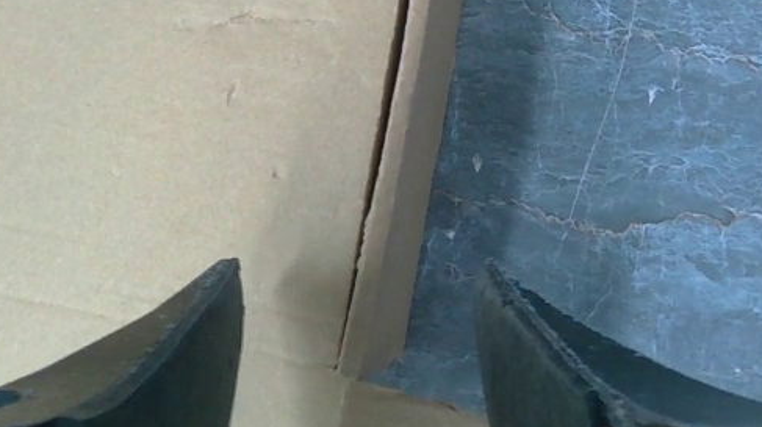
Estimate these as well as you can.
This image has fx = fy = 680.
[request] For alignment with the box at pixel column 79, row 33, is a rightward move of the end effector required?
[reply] no
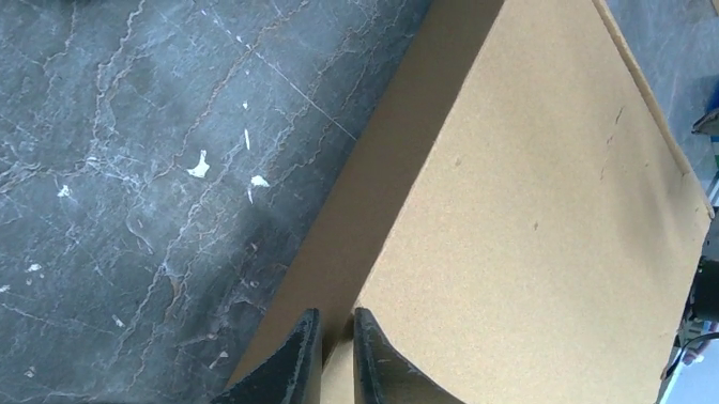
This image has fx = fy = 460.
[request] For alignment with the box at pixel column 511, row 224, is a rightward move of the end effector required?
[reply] yes
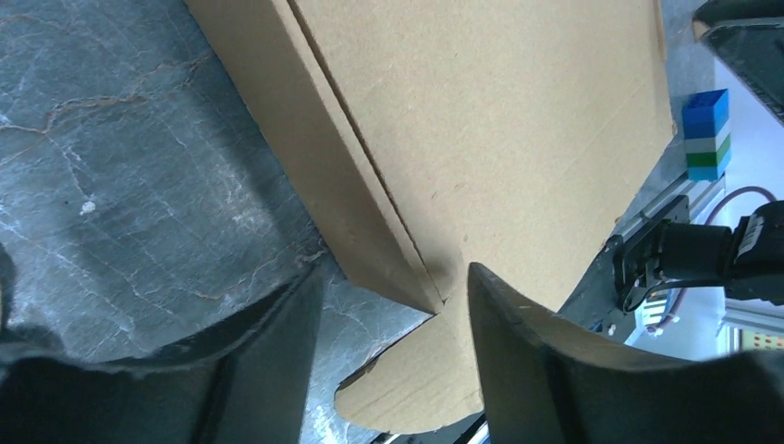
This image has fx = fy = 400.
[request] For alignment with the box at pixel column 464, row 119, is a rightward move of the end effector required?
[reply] yes
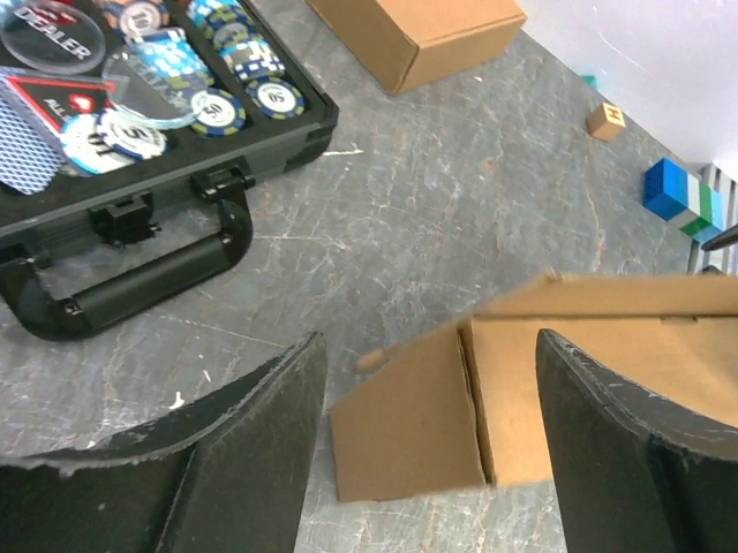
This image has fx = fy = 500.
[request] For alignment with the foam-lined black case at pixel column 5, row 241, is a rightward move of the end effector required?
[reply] no
